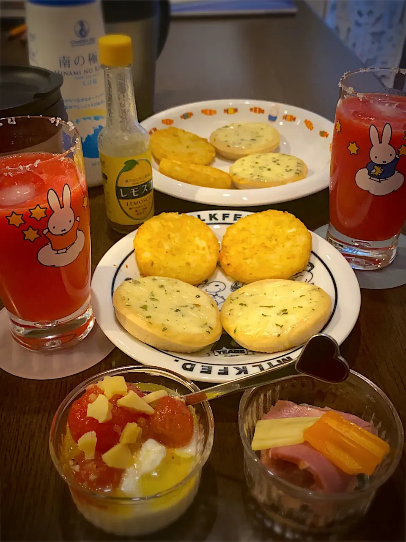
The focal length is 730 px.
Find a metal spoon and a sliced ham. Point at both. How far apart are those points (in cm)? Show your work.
Metal spoon: at (306, 364), depth: about 42.9 cm
Sliced ham: at (306, 456), depth: about 40.5 cm
Offset in the image plane: about 4.8 cm
Depth offset = 42.9 - 40.5 = 2.4 cm
Straight-line distance = sqrt(offset in the image plane^2 + depth offset^2) = sqrt(4.8^2 + 2.4^2) = 5.4 cm
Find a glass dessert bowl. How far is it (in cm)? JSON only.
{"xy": [130, 448], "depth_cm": 40.5}
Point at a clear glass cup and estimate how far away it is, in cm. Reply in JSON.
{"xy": [134, 507], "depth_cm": 38.3}
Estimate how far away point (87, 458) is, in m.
0.398
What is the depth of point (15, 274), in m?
0.476
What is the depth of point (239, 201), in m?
0.626
